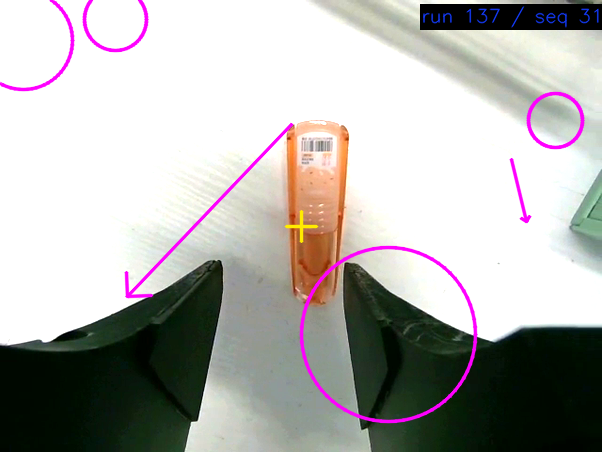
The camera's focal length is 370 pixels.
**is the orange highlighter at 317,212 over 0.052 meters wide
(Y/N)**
N

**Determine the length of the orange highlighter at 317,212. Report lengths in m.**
Maybe 0.086 meters.

